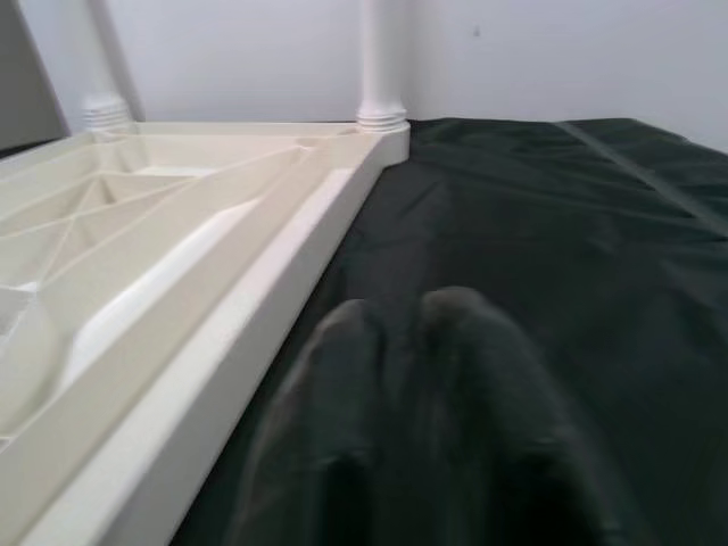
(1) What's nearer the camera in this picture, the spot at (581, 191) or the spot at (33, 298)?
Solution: the spot at (33, 298)
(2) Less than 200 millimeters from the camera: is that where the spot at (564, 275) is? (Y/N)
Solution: N
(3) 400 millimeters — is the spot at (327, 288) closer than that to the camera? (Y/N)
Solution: Y
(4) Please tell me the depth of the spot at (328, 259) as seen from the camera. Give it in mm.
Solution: 248 millimeters
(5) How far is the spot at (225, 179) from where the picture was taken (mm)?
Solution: 318 millimeters
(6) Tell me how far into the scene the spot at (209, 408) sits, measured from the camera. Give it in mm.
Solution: 127 millimeters
